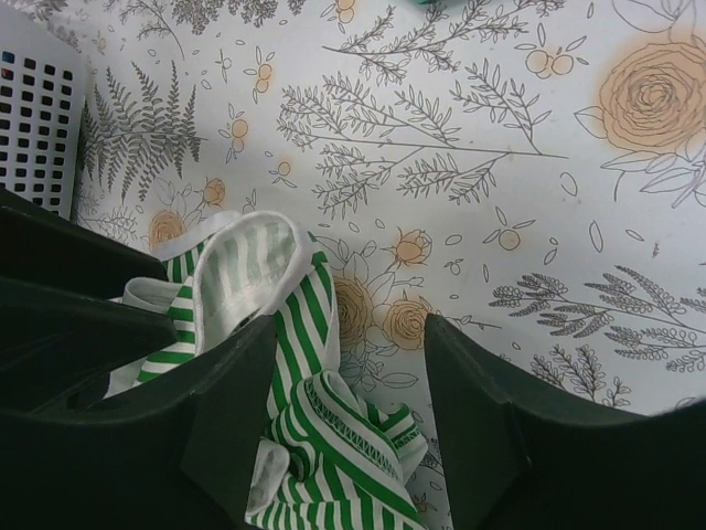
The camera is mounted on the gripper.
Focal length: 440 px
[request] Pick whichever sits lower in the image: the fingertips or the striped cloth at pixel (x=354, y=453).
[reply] The striped cloth at pixel (x=354, y=453) is lower in the image.
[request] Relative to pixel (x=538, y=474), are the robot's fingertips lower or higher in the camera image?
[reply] In the camera image, the robot's fingertips appear higher than pixel (x=538, y=474).
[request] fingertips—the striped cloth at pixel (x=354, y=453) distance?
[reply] It's 5.6 centimeters.
